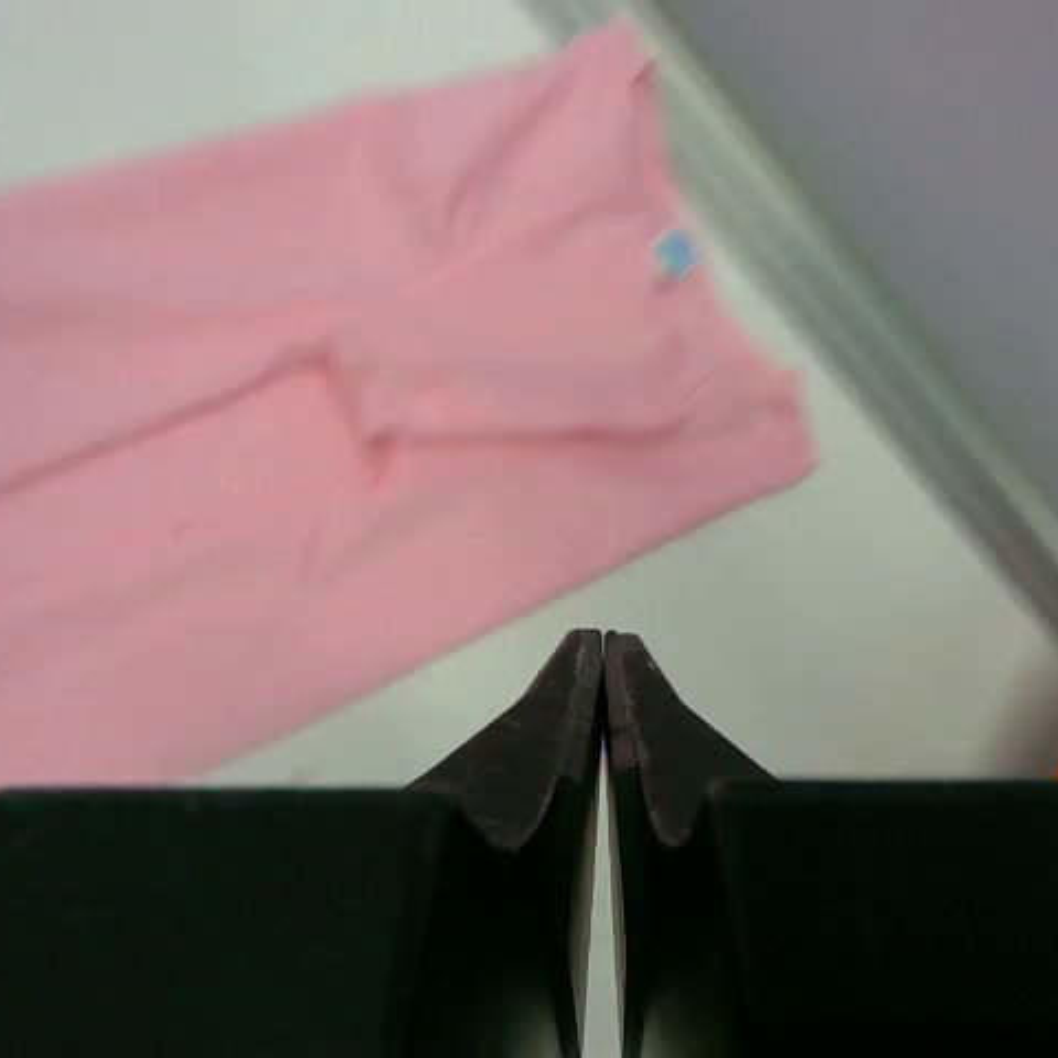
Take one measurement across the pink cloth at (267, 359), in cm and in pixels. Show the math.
Real size ~ 25.4 cm
Endpoints: (202, 147), (369, 690)
Size in the image = sqrt((369 - 202)**2 + (690 - 147)**2) = 568 px
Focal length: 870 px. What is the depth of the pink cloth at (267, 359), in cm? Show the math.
Distance = focal length * real size / size in the image = 870 * 25.4 / 568 = 38.9 cm
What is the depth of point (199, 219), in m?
0.38
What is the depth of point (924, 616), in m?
0.49
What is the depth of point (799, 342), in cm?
48.7
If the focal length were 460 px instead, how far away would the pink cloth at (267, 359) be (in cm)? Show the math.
Distance = focal length * real size / size in the image = 460 * 25.4 / 568 = 20.6 cm
